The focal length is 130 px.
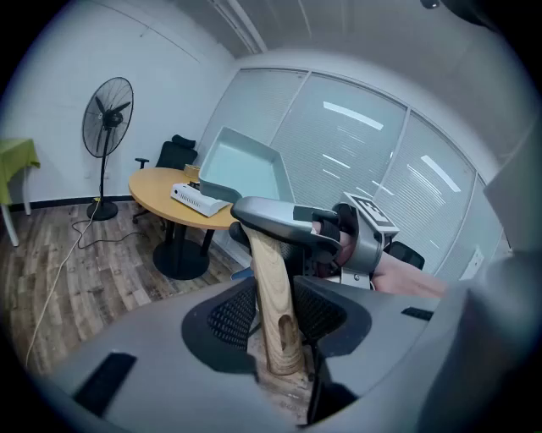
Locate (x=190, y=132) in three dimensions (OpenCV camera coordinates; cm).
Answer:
(-116.1, -118.1, 144.7)

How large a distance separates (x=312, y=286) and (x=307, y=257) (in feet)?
0.143

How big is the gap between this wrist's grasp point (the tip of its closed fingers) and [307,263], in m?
0.034

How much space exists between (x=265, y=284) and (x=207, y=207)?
0.592 meters

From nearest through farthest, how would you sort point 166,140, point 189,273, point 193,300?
point 193,300 → point 189,273 → point 166,140

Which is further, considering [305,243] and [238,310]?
[305,243]

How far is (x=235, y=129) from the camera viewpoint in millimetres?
1323

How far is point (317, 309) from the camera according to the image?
0.239 ft

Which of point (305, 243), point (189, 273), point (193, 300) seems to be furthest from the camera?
point (189, 273)

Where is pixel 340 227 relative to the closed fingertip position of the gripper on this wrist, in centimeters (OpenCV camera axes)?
(6.4, -4.0, 1.4)

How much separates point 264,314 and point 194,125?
2199 millimetres

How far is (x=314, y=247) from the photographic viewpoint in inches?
4.47

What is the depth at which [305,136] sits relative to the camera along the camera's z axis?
1.042m

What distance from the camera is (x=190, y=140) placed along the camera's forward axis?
58.86 inches

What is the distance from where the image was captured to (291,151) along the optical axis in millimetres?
1106

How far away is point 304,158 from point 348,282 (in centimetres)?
115.7

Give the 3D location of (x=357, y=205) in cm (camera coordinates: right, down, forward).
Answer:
(9.1, -1.1, 12.1)

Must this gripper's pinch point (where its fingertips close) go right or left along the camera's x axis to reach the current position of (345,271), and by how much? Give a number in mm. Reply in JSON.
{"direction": "right", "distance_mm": 53}

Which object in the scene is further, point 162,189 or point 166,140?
point 166,140

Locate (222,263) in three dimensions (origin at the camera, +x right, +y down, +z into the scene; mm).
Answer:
(-529, 518, 1268)

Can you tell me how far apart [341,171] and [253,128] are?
1.013 metres

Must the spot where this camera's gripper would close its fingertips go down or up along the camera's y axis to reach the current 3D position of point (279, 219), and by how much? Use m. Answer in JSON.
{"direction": "up", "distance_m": 0.050}

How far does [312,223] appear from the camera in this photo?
4.43 inches

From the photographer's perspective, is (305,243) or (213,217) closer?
(305,243)

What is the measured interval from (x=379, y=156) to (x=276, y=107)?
110.0cm

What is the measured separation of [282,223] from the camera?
0.106 meters

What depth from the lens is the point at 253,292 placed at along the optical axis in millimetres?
90
